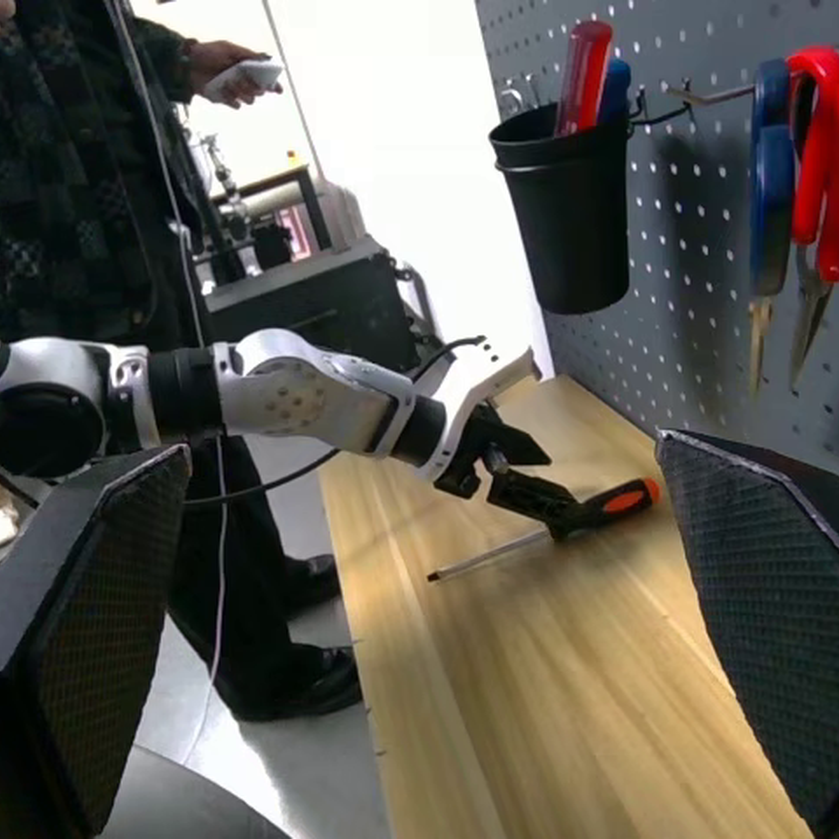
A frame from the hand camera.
The width across the black cup works out to 6 cm.
